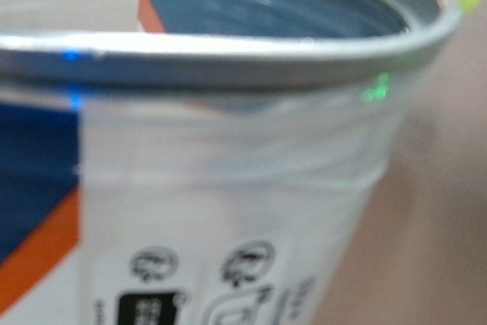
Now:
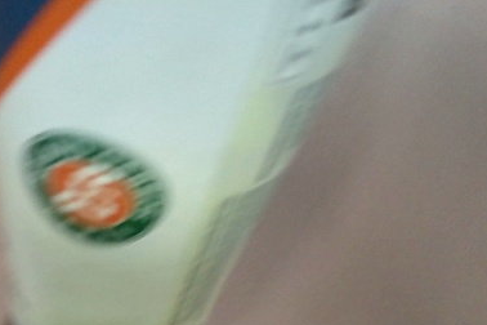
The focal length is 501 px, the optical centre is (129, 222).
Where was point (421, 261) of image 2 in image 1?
out of view
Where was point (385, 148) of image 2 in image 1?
out of view
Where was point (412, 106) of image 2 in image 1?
[421, 285]
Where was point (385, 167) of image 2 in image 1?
out of view
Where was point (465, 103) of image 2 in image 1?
[477, 279]
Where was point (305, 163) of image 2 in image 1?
out of view
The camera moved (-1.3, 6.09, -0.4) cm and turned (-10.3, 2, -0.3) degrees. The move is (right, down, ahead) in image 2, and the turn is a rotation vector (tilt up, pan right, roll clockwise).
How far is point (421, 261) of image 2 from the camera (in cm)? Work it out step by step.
Same point in image 1: out of view, so can't triangulate
Depth ~ 25.0 cm
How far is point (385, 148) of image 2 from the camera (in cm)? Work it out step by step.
Same point in image 1: out of view, so can't triangulate
Depth ~ 30.1 cm
